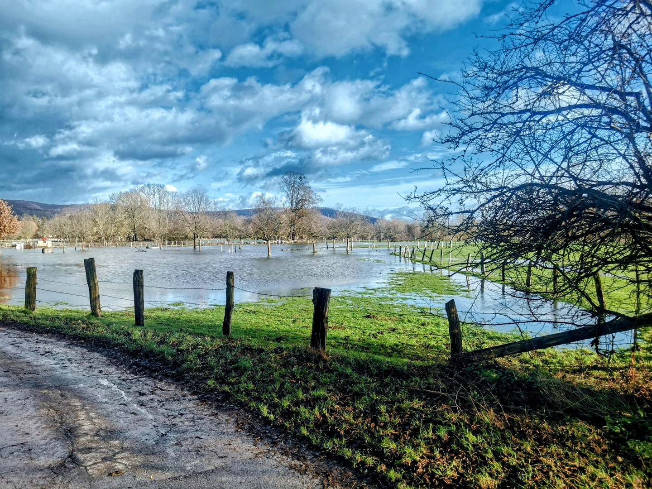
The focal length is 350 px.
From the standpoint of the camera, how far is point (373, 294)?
19.8 meters

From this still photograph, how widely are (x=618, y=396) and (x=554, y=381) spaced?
0.72 metres

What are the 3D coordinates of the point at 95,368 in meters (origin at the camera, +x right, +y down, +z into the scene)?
(-4.24, 2.28, 6.47)

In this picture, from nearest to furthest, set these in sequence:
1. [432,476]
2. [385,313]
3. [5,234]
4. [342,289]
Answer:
[432,476]
[385,313]
[342,289]
[5,234]

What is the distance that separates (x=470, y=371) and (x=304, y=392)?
2.66 metres

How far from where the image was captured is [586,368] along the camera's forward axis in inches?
242

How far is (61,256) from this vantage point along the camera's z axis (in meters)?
54.2

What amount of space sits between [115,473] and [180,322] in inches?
314

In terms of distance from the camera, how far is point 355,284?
2452 centimetres

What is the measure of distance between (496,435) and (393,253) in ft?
194

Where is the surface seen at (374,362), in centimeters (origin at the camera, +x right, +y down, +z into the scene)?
(88, 215, 639)

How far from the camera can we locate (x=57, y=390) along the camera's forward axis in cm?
536

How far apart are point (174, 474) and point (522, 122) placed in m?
5.60

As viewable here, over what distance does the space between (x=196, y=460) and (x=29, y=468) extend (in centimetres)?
158

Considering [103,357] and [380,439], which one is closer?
[380,439]

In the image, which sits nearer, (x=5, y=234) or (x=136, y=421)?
(x=136, y=421)

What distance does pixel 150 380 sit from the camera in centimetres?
591

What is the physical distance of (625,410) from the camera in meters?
4.28

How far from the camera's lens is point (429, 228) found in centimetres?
545

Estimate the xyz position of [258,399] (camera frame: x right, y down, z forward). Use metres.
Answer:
(-0.96, 2.21, 5.00)

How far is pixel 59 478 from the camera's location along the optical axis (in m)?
3.29

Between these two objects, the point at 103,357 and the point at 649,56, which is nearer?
the point at 649,56

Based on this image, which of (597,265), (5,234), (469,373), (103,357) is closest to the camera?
(597,265)
